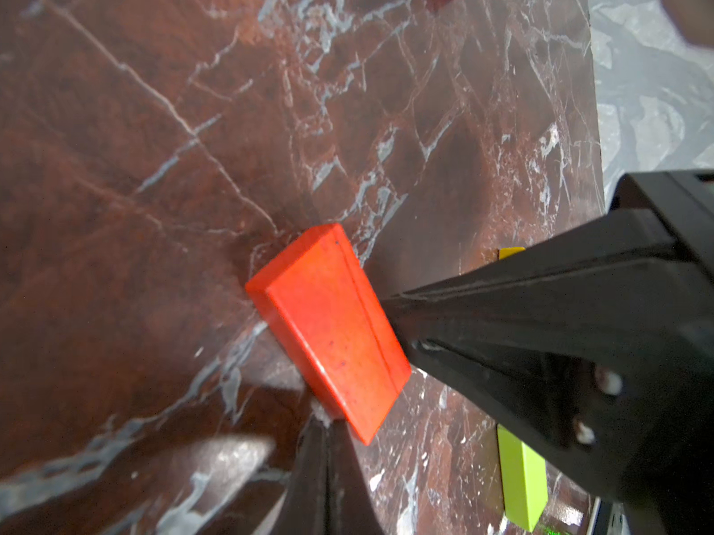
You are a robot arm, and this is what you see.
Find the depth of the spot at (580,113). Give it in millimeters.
336 millimeters
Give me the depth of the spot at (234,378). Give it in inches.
3.1 inches
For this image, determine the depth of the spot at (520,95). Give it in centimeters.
22.3 centimeters
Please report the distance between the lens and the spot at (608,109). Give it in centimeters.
45.3 centimeters
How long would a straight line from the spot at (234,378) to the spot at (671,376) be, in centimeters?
9.8 centimeters
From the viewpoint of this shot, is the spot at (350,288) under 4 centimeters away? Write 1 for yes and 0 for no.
0
